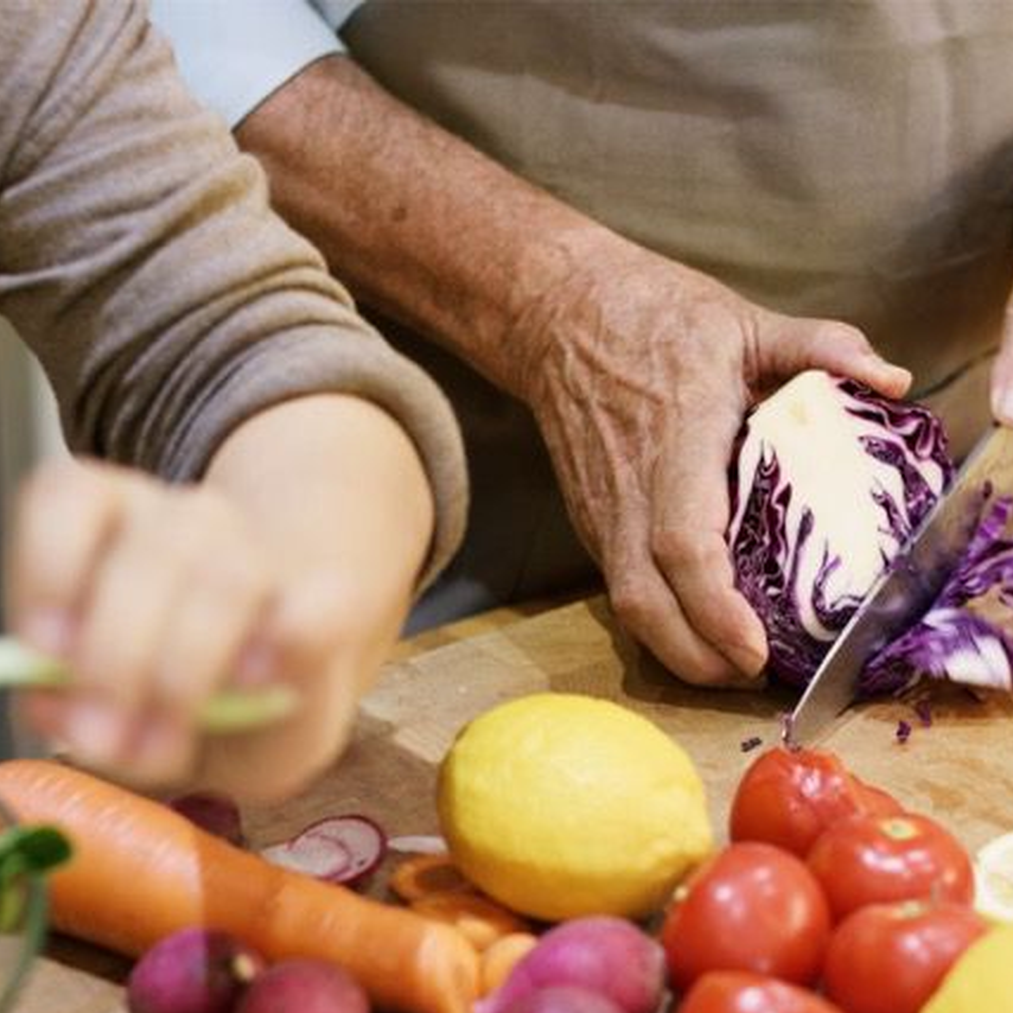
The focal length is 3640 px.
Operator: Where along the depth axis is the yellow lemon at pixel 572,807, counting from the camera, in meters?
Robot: 1.00 meters, roughly.
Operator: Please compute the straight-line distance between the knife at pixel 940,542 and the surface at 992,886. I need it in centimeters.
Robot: Somewhere around 21 centimeters.
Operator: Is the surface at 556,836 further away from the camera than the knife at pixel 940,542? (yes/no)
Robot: no
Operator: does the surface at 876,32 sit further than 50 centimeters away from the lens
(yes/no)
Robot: yes
